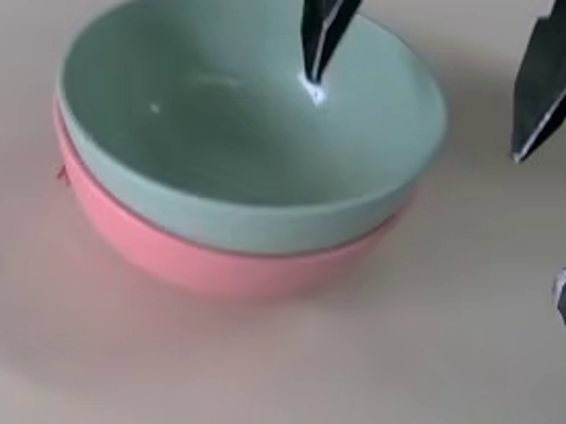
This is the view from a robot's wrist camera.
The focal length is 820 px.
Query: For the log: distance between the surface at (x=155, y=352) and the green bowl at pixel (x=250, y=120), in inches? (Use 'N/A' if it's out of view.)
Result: 4.2 inches
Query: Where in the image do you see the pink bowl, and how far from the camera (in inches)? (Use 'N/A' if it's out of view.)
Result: (x=229, y=258), 9.6 inches
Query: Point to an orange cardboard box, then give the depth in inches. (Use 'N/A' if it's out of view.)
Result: N/A
